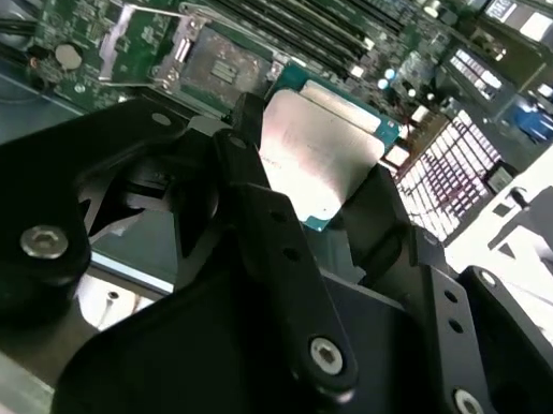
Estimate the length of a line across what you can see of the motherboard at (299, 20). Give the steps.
Physical span ≈ 31.7 cm
Opposite edges: (41, 20), (456, 20)
Span in the image = 456 - 41 = 415 px
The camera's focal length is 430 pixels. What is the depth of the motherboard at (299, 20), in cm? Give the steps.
Distance from the camera = focal length × physical span / span in the image = 430 × 31.7 / 415 = 32.8 cm
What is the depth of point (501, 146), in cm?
25.0
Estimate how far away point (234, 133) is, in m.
0.118
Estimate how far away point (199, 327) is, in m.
0.068
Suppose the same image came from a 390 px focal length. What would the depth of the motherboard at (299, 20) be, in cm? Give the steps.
Distance from the camera = focal length × physical span / span in the image = 390 × 31.7 / 415 = 29.8 cm
